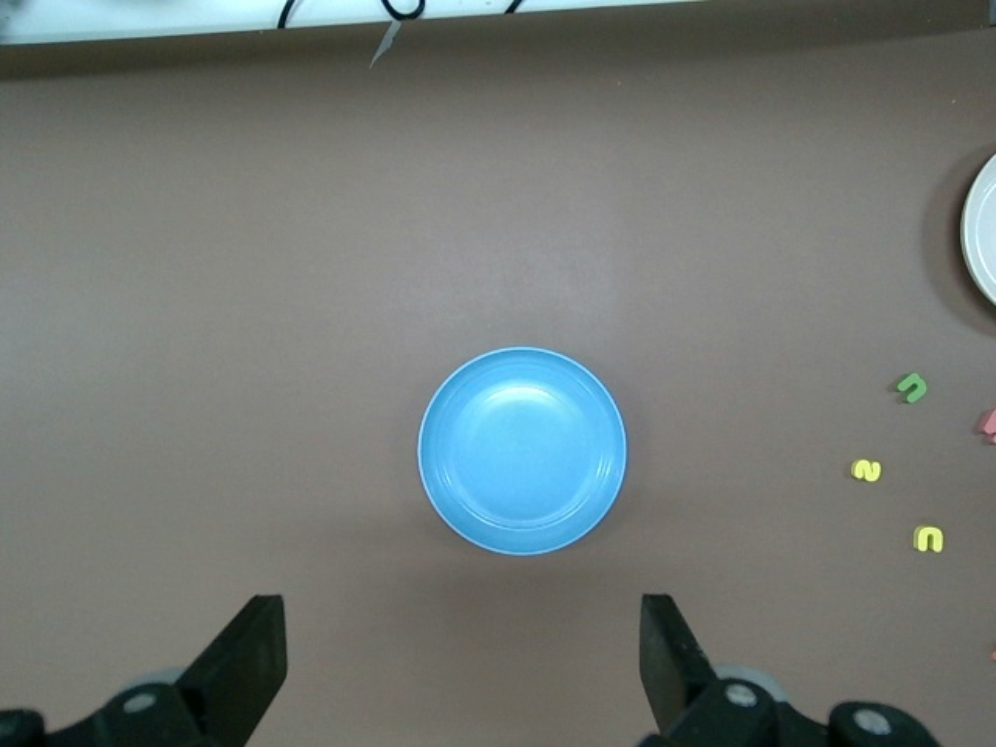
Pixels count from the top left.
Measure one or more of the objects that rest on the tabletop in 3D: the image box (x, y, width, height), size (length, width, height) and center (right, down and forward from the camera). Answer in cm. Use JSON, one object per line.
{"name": "blue plate", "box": [419, 347, 208, 209], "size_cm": [19.3, 19.1, 1.8], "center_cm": [2.4, 7.5, 58.5]}

